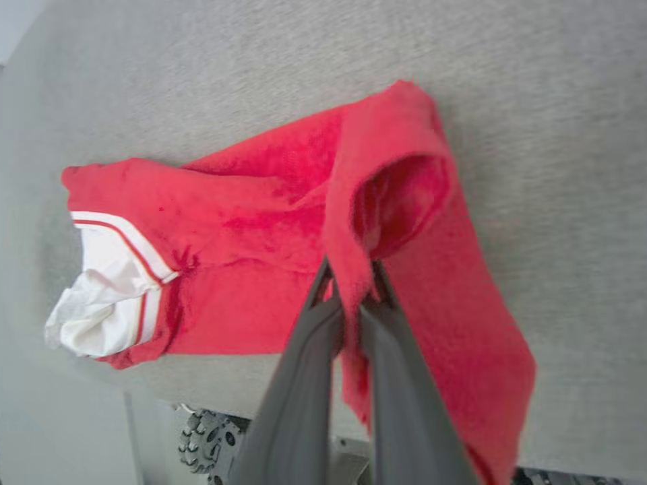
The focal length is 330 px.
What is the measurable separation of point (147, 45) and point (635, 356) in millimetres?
375

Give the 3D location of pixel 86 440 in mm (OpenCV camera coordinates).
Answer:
(-602, 503, 861)

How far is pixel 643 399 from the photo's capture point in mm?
126

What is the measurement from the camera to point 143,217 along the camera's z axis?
0.841ft

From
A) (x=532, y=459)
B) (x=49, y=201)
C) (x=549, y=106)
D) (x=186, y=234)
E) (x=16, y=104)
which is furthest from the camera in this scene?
(x=16, y=104)

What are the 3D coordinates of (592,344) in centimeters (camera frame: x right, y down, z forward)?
(11.7, 4.4, 13.4)

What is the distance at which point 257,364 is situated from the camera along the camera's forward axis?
0.832 feet

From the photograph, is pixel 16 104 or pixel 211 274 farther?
pixel 16 104

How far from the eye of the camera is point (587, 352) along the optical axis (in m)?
0.136

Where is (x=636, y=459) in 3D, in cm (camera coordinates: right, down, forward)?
(13.6, 9.5, 12.9)

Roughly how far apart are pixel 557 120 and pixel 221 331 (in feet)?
0.798

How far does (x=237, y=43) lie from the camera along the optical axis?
8.55 inches

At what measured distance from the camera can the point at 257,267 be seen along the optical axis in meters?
0.226

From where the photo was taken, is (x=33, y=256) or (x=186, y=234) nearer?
(x=186, y=234)

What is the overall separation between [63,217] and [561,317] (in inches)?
18.56

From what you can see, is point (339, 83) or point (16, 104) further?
point (16, 104)

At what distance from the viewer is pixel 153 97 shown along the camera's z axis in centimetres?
27.0

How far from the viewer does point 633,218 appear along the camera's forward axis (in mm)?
121

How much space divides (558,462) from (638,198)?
4.95 inches

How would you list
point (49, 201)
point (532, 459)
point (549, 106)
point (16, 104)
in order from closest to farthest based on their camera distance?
point (549, 106) → point (532, 459) → point (49, 201) → point (16, 104)

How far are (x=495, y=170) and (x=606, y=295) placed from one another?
0.070 meters

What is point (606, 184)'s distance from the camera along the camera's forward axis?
4.87 inches

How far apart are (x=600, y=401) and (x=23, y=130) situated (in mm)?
656
